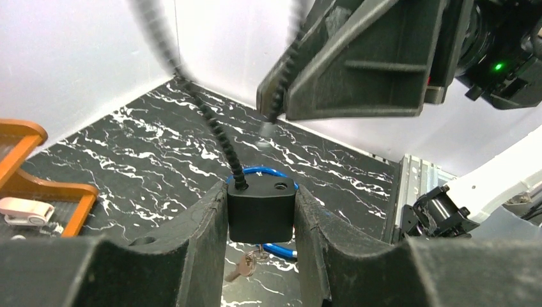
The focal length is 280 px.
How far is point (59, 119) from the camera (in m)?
0.606
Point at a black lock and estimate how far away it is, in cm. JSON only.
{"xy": [260, 204], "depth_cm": 12.9}
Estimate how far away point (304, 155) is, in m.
0.698
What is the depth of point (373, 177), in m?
0.679
